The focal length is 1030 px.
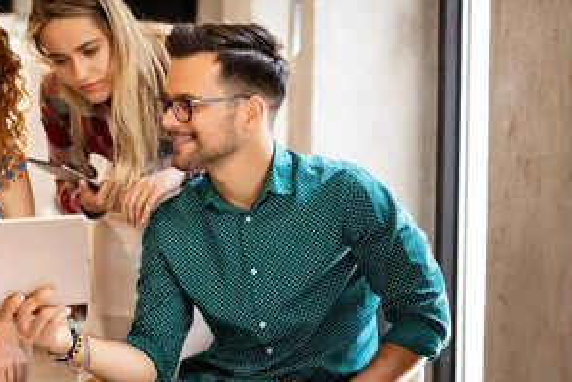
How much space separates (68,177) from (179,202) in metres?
0.45

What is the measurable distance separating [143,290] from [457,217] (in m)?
1.13

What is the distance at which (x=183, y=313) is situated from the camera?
2232 mm

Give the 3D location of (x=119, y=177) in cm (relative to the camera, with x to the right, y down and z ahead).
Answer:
(-41, -3, 252)

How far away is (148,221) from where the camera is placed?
2352 mm

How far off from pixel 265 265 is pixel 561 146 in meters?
0.74

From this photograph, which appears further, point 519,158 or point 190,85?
point 190,85

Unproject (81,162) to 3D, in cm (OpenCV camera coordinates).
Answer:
(-54, -8, 273)

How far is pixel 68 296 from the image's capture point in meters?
2.02

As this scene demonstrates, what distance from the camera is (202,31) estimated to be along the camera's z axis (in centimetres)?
220

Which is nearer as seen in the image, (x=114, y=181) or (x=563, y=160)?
(x=563, y=160)

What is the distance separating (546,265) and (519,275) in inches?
4.6

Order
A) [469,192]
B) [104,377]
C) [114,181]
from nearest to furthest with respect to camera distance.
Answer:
[104,377] → [114,181] → [469,192]

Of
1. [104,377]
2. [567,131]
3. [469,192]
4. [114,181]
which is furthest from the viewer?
[469,192]

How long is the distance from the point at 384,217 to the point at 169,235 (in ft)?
1.54

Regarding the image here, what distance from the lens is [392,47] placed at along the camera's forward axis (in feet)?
10.3

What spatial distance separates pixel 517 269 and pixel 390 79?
55.4 inches

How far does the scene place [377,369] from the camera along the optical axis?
2077 mm

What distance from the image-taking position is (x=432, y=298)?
2.09 meters

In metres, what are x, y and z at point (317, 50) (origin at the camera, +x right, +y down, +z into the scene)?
(0.09, -0.42, 3.10)

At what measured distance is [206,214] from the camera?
223 centimetres

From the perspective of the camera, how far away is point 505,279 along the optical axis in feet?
6.07

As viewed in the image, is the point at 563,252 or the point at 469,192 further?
the point at 469,192
